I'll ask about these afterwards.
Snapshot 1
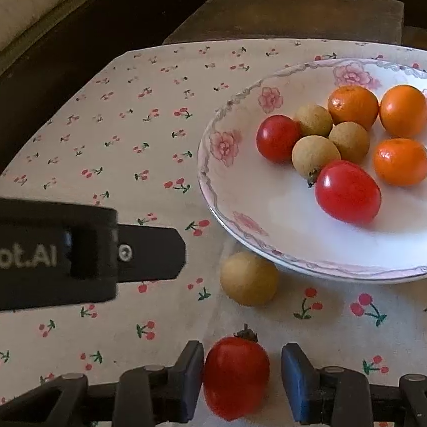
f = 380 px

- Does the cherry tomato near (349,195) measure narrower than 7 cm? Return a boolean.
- true
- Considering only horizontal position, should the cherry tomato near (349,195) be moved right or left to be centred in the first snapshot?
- left
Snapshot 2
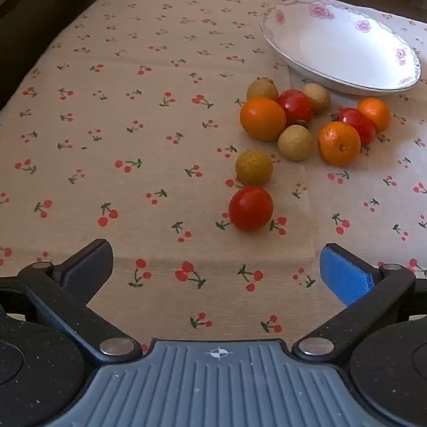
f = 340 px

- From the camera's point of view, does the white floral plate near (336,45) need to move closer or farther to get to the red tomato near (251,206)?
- closer
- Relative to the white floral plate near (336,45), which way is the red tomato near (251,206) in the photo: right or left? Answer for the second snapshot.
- left
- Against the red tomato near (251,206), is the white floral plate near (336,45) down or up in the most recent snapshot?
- up
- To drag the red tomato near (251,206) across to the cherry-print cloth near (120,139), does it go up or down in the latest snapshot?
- up
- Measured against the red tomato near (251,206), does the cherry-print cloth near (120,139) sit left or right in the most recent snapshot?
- left
